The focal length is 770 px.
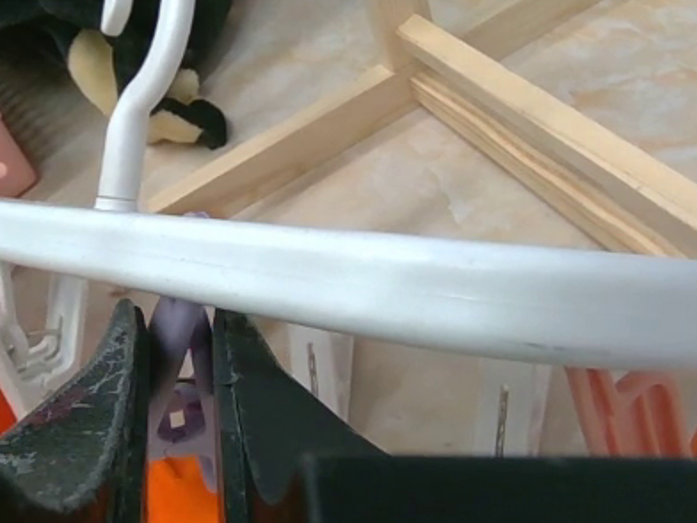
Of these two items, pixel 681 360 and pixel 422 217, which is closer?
pixel 681 360

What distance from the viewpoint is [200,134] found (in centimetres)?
37.7

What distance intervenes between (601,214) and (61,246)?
197 mm

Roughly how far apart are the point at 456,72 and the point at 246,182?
0.102 m

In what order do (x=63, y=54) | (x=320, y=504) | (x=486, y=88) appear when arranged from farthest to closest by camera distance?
(x=63, y=54)
(x=486, y=88)
(x=320, y=504)

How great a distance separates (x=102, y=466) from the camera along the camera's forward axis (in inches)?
2.77

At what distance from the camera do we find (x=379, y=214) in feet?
1.062

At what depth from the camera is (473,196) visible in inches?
12.43

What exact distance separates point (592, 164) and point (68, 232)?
0.591 ft

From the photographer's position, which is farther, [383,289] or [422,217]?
[422,217]

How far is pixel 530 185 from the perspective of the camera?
30.5 centimetres

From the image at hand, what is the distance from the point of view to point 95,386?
9.7 cm

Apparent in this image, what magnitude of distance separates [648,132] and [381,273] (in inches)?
9.95

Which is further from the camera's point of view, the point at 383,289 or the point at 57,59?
the point at 57,59

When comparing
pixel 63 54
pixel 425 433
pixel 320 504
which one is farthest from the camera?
pixel 63 54

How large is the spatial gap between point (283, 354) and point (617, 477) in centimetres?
24.5

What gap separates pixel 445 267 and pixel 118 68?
1.088 feet

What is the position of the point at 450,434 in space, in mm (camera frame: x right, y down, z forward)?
(31, 54, 253)

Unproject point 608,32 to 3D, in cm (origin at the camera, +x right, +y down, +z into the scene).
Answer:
(11.4, -10.2, 35.8)

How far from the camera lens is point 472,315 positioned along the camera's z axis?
0.086 m

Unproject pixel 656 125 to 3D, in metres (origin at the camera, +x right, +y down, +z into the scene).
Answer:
(0.117, -0.053, 0.316)

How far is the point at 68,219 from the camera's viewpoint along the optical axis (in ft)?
0.429

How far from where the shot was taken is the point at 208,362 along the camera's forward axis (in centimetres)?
13.1
